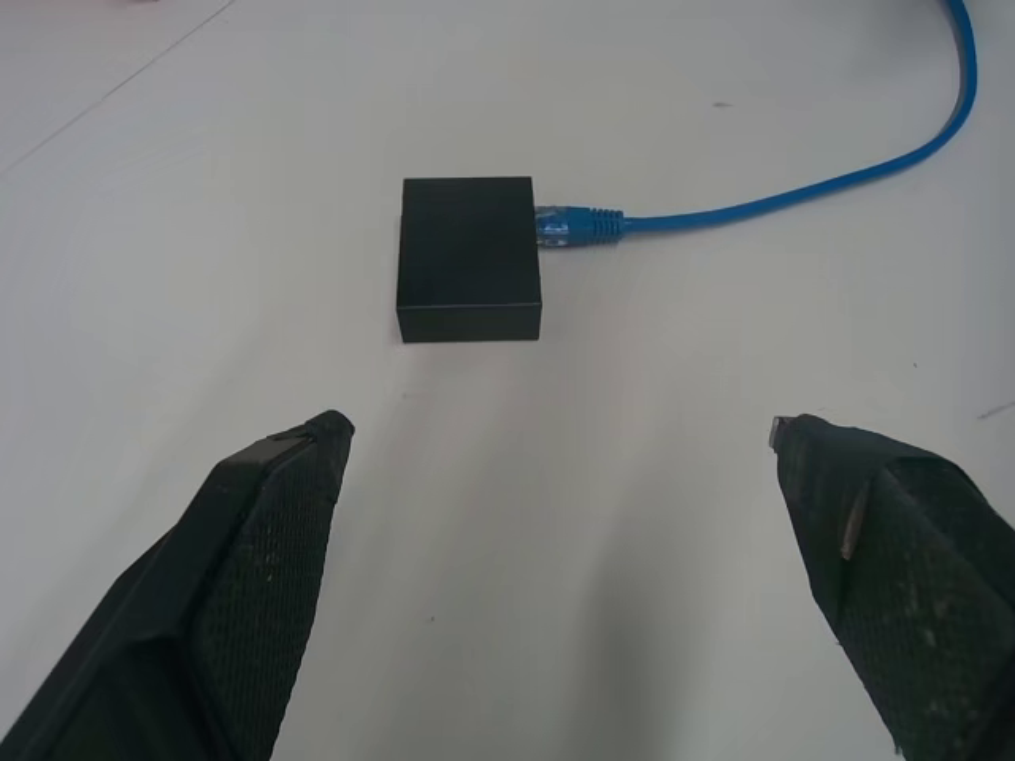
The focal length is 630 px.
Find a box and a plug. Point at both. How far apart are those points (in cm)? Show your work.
Box: pixel (471, 256), depth: about 19.8 cm
Plug: pixel (576, 227), depth: about 21.4 cm
Difference in the image plane: about 3.7 cm
Depth difference = 21.4 - 19.8 = 1.6 cm
Distance = sqrt(difference in the image plane^2 + depth difference^2) = sqrt(3.7^2 + 1.6^2) = 4.0 cm
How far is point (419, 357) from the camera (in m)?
0.20
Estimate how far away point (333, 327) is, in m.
0.21
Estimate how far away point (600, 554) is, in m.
0.17
